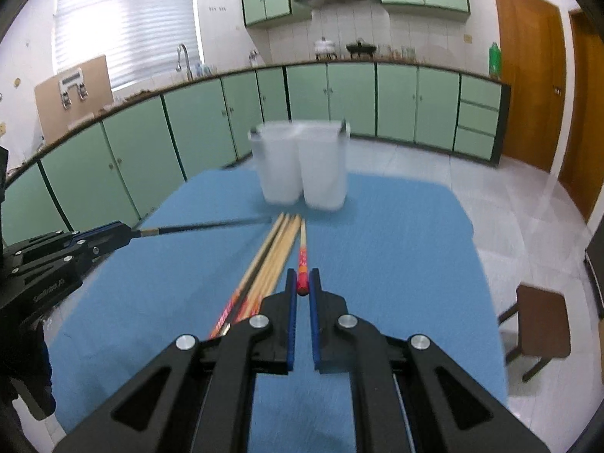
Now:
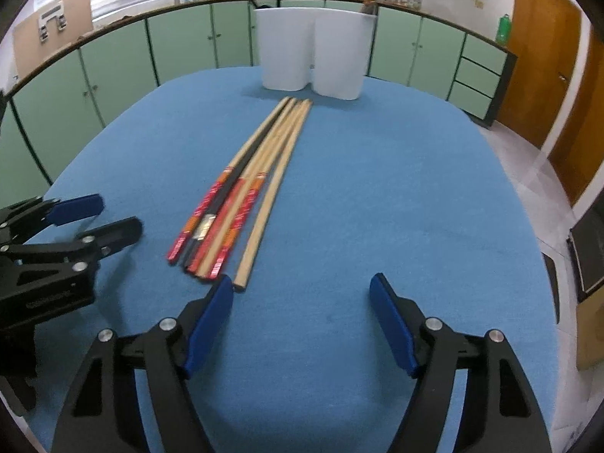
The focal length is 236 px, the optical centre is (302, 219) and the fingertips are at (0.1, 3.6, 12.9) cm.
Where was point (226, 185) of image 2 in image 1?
[236, 306]
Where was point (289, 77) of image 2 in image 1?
[284, 190]
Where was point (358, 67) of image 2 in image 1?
[338, 180]
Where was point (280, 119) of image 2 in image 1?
[275, 242]
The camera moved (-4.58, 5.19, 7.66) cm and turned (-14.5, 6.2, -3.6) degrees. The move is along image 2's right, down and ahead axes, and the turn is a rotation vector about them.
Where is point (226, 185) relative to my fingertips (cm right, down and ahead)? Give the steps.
Same point in image 1: (236, 306)
Lens distortion: too large to triangulate
Estimated depth: about 16.8 cm
Right of the camera: about -5.7 cm
Down from the camera: about -2.5 cm
Offset = (right, down, depth) - fingertips = (-5.7, -2.5, 16.8) - (0.1, 3.6, 12.9) = (-5.8, -6.1, 3.9) cm
Between the fingers? no
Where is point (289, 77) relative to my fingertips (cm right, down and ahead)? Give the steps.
Same point in image 1: (284, 190)
Lens distortion: too large to triangulate
Estimated depth: about 27.3 cm
Right of the camera: about -1.8 cm
Down from the camera: about -19.0 cm
Offset = (right, down, depth) - fingertips = (-1.8, -19.0, 27.3) - (0.1, 3.6, 12.9) = (-1.9, -22.6, 14.4) cm
Between the fingers? no
